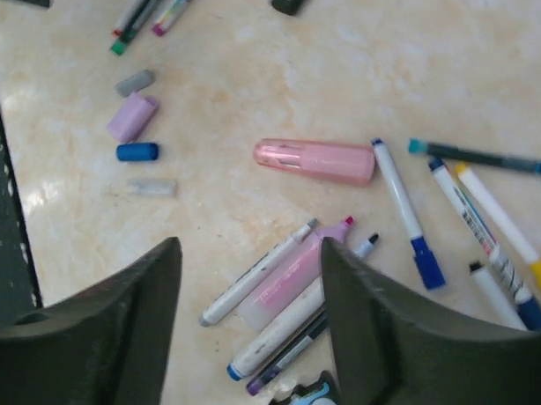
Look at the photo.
(1) Along the approach vector, what's the offset from the TCP to the large pink cap located at column 314, row 159? Use centimetres. A rough figure will do. Return JSON.
Solution: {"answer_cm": 11}
(2) Is the pink highlighter located at column 288, row 277 located at the right of the gripper, in this picture? Return JSON.
Solution: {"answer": true}
(3) Left or right of the claw is the blue-capped pen located at column 408, row 216? Return JSON.
Solution: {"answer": "right"}
(4) from the fingertips, is the yellow-capped pen located at column 517, row 241 under 40 cm away
Return JSON.
Solution: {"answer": true}
